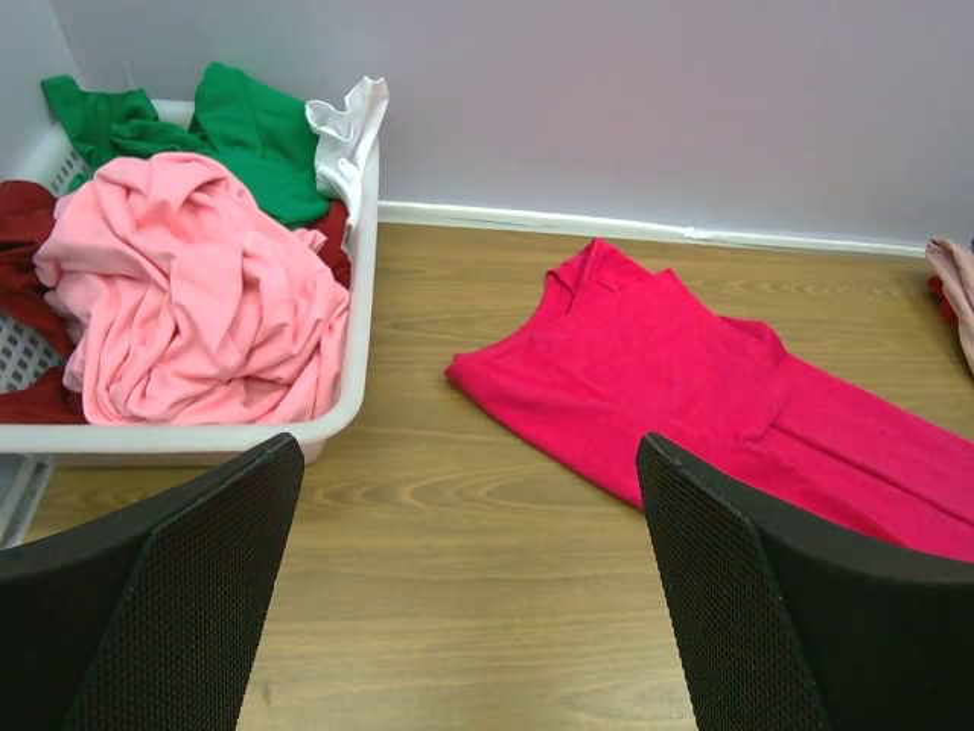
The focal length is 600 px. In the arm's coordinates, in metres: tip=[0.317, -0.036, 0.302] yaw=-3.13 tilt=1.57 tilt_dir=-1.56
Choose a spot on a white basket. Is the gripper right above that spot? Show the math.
White basket: at (85, 445)
Going straight down, the gripper lands at: (420, 693)
Error right in the image ~ -0.196 m
Error up in the image ~ 0.098 m
Image right, in the arm's axes = (cos(yaw), sin(yaw)) = (cos(-3.13), sin(-3.13)) = (-1.000, -0.012)
Image up, in the arm's axes = (-sin(yaw), cos(yaw)) = (0.012, -1.000)
Move = error right * image right + error up * image up = -0.196 * (-1.000, -0.012) + 0.098 * (0.012, -1.000) = (0.197, -0.096) m
Goal = tip + move = (0.317, -0.036) + (0.197, -0.096) = (0.514, -0.132) m
Distance to move = sqrt(0.197**2 + (-0.096)**2) = 0.219 m
Lined up (within 0.02 m)? 0.219 >= 0.02, so no
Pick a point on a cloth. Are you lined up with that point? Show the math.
Cloth: at (210, 311)
Going straight down, the gripper lands at: (420, 693)
Error right in the image ~ -0.146 m
Error up in the image ~ 0.182 m
Image right, in the arm's axes = (cos(yaw), sin(yaw)) = (cos(-3.13), sin(-3.13)) = (-1.000, -0.012)
Image up, in the arm's axes = (-sin(yaw), cos(yaw)) = (0.012, -1.000)
Move = error right * image right + error up * image up = -0.146 * (-1.000, -0.012) + 0.182 * (0.012, -1.000) = (0.148, -0.180) m
Goal = tip + move = (0.317, -0.036) + (0.148, -0.180) = (0.465, -0.216) m
Distance to move = sqrt(0.148**2 + (-0.180)**2) = 0.233 m
Lined up (within 0.02 m)? 0.233 >= 0.02, so no
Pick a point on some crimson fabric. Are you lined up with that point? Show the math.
Crimson fabric: at (620, 357)
Going straight down, the gripper lands at: (420, 693)
Error right in the image ~ 0.162 m
Error up in the image ~ 0.276 m
Image right, in the arm's axes = (cos(yaw), sin(yaw)) = (cos(-3.13), sin(-3.13)) = (-1.000, -0.012)
Image up, in the arm's axes = (-sin(yaw), cos(yaw)) = (0.012, -1.000)
Move = error right * image right + error up * image up = 0.162 * (-1.000, -0.012) + 0.276 * (0.012, -1.000) = (-0.159, -0.278) m
Goal = tip + move = (0.317, -0.036) + (-0.159, -0.278) = (0.158, -0.314) m
Distance to move = sqrt((-0.159)**2 + (-0.278)**2) = 0.320 m
Lined up (within 0.02 m)? 0.320 >= 0.02, so no
